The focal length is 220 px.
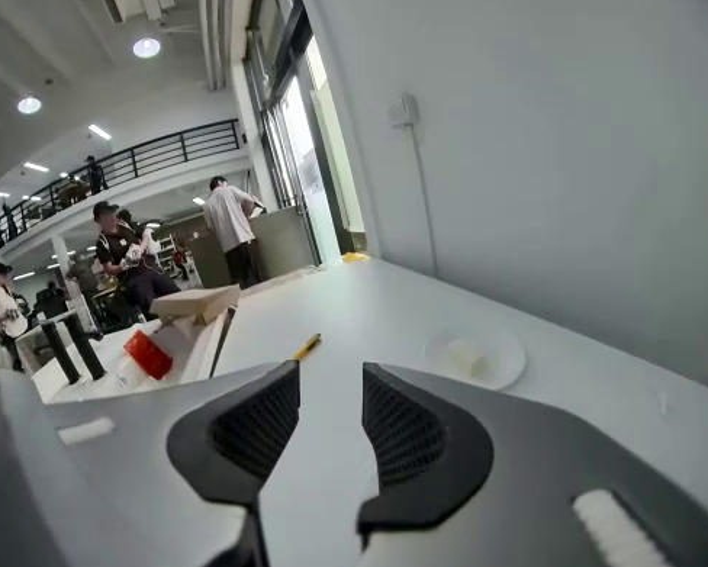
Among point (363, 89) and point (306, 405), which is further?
point (363, 89)

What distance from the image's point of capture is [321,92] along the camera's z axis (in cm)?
134.9

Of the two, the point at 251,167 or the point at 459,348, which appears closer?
the point at 459,348

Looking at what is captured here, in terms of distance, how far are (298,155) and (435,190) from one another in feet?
7.052

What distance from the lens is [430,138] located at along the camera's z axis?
0.509m

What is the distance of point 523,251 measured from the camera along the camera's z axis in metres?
0.430

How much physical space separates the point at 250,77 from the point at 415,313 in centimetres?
497.2

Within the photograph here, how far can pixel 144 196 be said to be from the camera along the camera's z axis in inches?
126.26

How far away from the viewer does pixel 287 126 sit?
2.135 meters

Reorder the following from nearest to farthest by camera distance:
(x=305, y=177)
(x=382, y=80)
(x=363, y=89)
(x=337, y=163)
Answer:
(x=382, y=80) → (x=363, y=89) → (x=337, y=163) → (x=305, y=177)

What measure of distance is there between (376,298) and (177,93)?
620.1 centimetres

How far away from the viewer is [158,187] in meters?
3.309

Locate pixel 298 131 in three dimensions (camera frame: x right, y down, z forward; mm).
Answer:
(-570, -1597, 1917)

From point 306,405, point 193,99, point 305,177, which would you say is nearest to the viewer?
point 306,405

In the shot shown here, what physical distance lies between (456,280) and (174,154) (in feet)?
18.234

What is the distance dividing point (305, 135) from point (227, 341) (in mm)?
2065

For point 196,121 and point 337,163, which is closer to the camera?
point 337,163

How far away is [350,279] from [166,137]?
18.030 feet

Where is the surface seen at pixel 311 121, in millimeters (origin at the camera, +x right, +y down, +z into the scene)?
(-337, -1342, 1493)

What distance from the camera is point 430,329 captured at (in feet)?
1.336

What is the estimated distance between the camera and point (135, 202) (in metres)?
3.279

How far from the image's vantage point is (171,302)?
539 mm

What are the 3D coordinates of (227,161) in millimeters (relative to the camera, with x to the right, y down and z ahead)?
(-2710, -2578, 3774)
